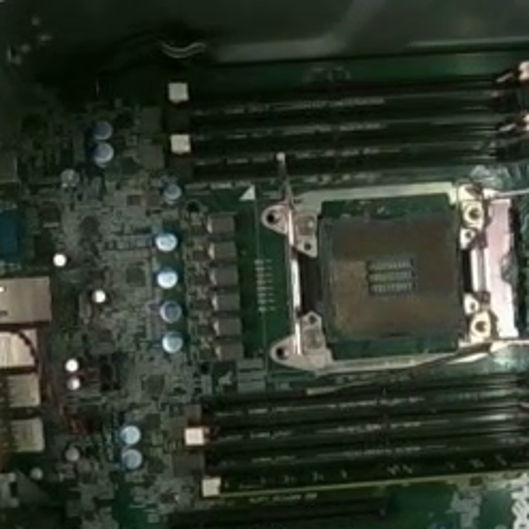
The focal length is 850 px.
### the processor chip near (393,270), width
~5.7 centimeters.

